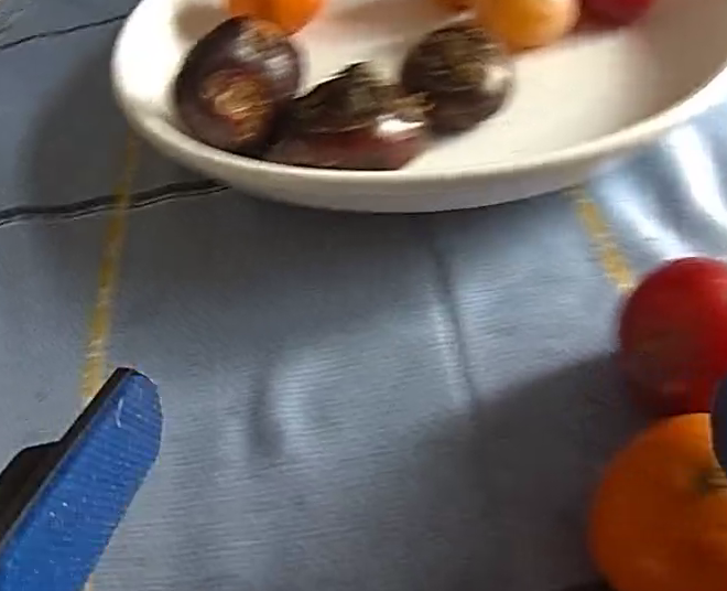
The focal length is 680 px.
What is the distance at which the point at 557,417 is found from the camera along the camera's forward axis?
16.3 centimetres

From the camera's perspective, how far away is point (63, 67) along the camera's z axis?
0.319 meters

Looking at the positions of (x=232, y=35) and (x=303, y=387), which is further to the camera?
(x=232, y=35)

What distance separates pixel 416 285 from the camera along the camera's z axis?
0.646ft

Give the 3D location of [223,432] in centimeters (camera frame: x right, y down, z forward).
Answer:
(-3.7, 3.7, 17.6)

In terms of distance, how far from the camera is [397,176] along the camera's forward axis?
0.170 m

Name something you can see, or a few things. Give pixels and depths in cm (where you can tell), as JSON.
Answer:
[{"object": "red fruit", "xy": [697, 332], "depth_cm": 13.6}, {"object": "white plate", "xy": [619, 135]}]

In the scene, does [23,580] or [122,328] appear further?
[122,328]

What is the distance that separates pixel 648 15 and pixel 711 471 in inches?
8.59

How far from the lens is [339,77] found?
0.663 feet

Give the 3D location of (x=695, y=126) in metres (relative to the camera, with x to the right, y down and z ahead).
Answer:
(0.122, -0.060, 0.222)

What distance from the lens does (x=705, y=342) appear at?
134 mm

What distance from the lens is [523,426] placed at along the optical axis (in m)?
0.164

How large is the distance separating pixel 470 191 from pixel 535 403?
0.058m

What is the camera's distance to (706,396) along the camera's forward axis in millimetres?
136

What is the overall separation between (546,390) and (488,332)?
2.4cm

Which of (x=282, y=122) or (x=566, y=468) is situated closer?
(x=566, y=468)

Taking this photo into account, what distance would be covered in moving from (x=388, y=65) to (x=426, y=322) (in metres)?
0.126
